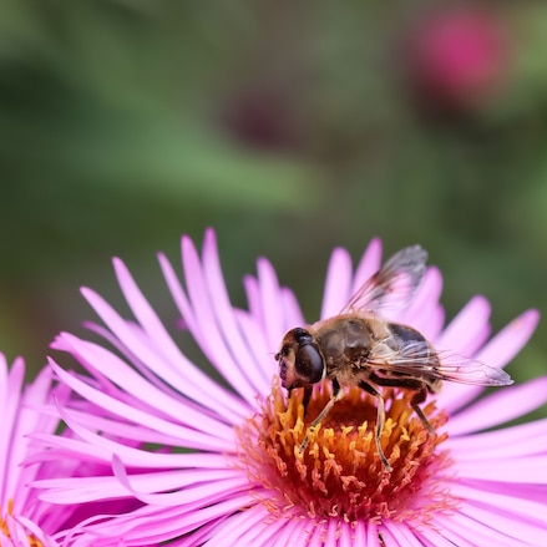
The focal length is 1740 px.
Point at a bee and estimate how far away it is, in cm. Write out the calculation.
Position in the image: (376, 348)
Opposite edges: (274, 358), (501, 370)
Apparent size = √((501 − 274)² + (370 − 358)²) = 227 px
True size ≈ 1.3 cm
Depth = focal length × true size / apparent size = 1740 × 1.3 / 227 = 10.0 cm
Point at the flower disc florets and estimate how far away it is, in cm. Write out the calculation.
Position in the image: (344, 457)
Opposite edges: (244, 447), (444, 465)
Apparent size = √((444 − 244)² + (465 − 447)²) = 201 px
True size ≈ 1.2 cm
Depth = focal length × true size / apparent size = 1740 × 1.2 / 201 = 10.4 cm
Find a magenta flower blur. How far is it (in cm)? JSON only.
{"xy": [337, 492], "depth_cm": 10.0}
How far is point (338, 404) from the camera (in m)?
0.11
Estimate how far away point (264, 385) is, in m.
0.11
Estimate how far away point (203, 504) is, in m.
0.10
